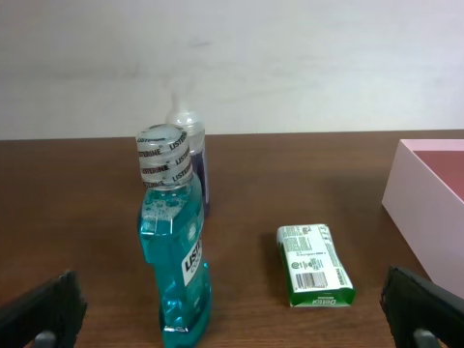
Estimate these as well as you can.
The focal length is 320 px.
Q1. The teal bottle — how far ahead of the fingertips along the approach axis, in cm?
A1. Around 8.6 cm

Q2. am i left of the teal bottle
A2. No

